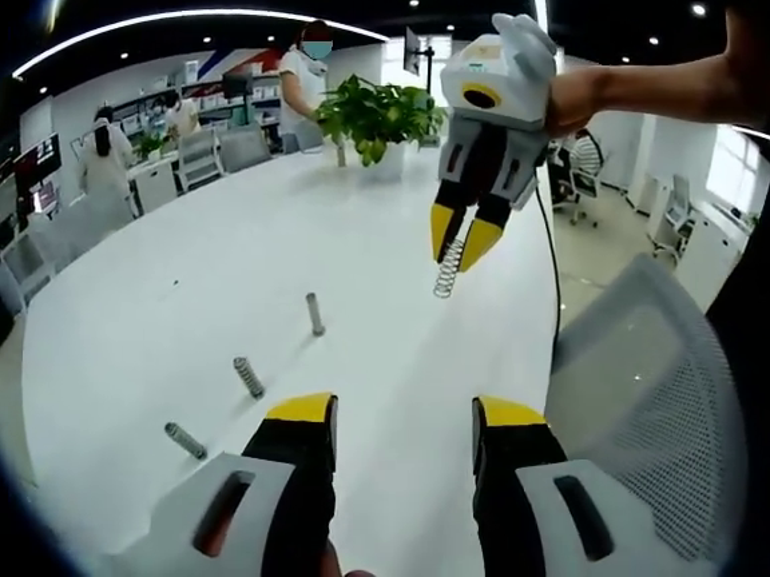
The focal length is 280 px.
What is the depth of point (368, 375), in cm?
28.0
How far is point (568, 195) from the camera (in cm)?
274.4
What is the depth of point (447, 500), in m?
0.174
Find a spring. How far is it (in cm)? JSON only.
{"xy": [451, 262], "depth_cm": 23.4}
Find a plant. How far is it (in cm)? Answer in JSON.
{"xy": [365, 112], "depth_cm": 68.0}
